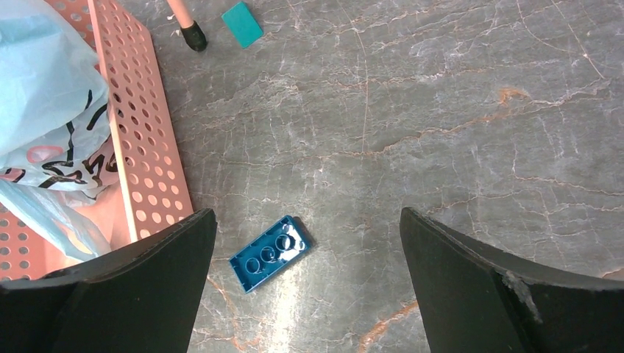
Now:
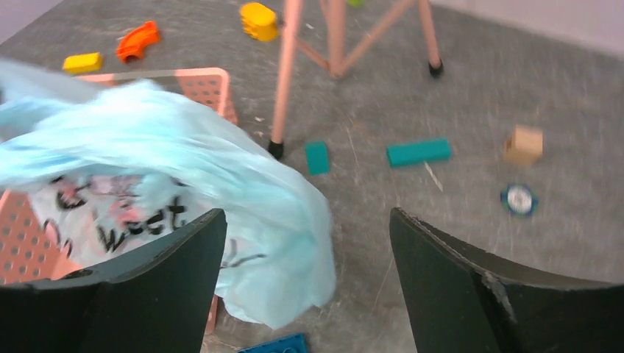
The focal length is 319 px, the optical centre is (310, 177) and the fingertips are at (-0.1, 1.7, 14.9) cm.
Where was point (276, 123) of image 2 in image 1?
[175, 9]
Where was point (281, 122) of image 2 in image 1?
[181, 5]
